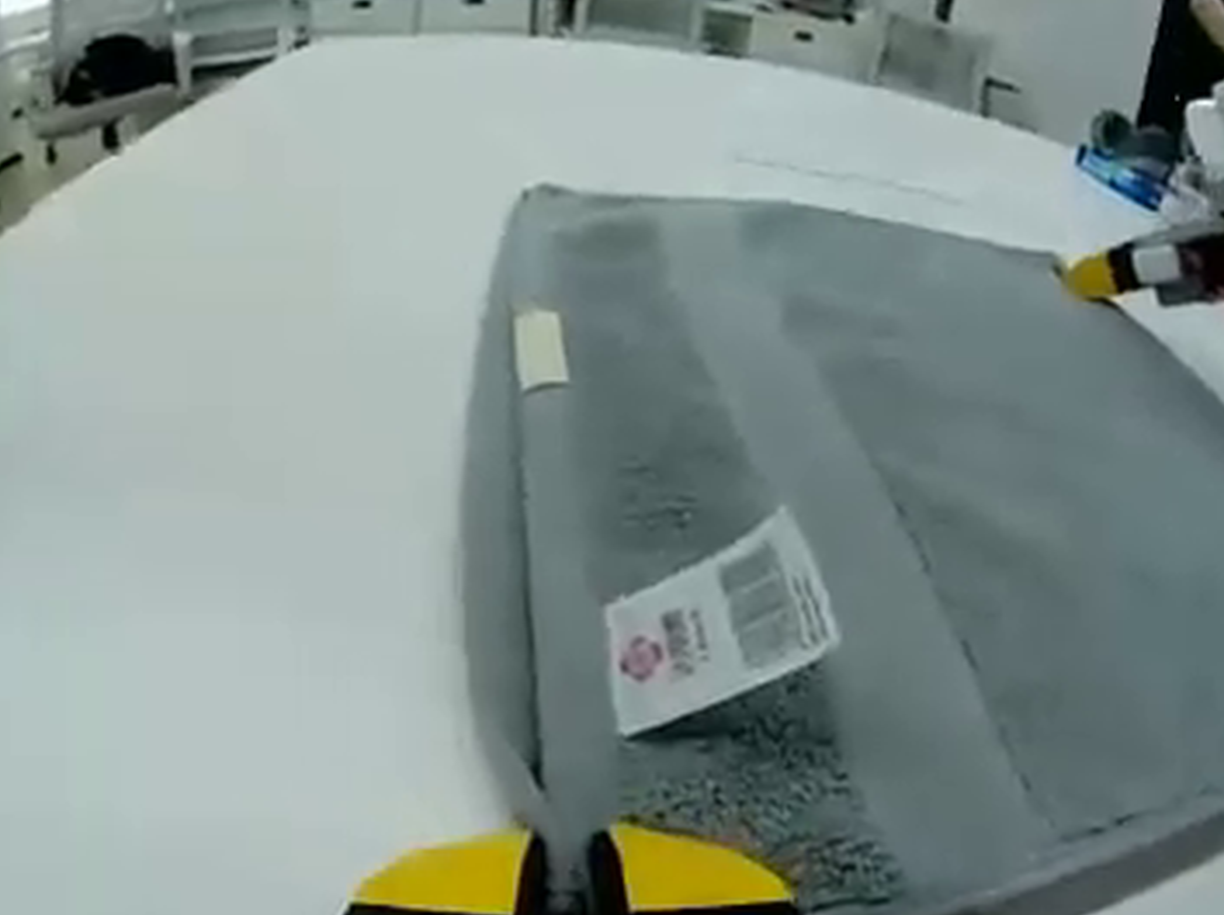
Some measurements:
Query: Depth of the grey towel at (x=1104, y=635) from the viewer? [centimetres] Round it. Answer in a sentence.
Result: The grey towel at (x=1104, y=635) sits about 16 centimetres away.
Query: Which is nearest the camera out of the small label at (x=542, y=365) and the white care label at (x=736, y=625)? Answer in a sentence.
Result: That would be the white care label.
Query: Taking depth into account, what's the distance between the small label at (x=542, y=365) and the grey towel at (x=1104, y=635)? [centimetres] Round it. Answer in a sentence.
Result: The distance is about 18 centimetres.
